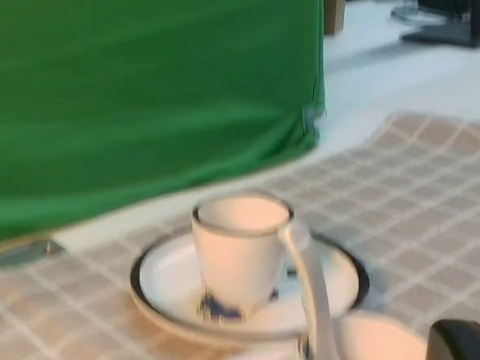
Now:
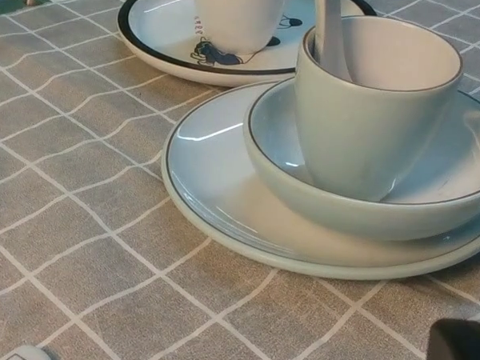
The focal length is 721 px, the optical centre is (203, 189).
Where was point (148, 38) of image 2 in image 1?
[157, 295]
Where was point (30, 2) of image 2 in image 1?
[49, 250]
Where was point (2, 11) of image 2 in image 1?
[24, 261]
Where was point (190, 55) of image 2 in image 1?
[196, 310]
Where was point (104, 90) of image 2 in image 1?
[116, 347]
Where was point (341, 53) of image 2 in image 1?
[333, 351]
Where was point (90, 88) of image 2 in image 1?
[103, 346]
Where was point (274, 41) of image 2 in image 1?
[274, 294]
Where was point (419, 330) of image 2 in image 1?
out of view
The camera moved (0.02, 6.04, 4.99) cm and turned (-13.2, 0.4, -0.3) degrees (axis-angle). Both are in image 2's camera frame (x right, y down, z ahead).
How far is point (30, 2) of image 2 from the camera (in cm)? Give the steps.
Match in image 1: (49, 250)
Lens distortion: small
With the camera's turn undone = (49, 250) rotated by (13.2, -0.4, 0.3) degrees = (43, 82)
Shift in y = 82 - 2 = 80 px
Pixels from centre = 82 - 189 = -107 px
Depth = (focal length * move down - pixels from centre * move ahead) / shift = (721 * 6.04 - (-107) * 4.99) / 80 = (4354.84 - (-533.93)) / 80 = 4888.77 / 80 = 61.1 cm
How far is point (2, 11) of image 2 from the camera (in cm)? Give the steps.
Match in image 1: (24, 261)
Lens distortion: small
With the camera's turn undone = (24, 261) rotated by (13.2, -0.4, 0.3) degrees = (18, 93)
Shift in y = 93 - 11 = 82 px
Pixels from centre = 93 - 189 = -96 px
Depth = (focal length * move down - pixels from centre * move ahead) / shift = (721 * 6.04 - (-96) * 4.99) / 82 = (4354.84 - (-479.04)) / 82 = 4833.88 / 82 = 58.9 cm
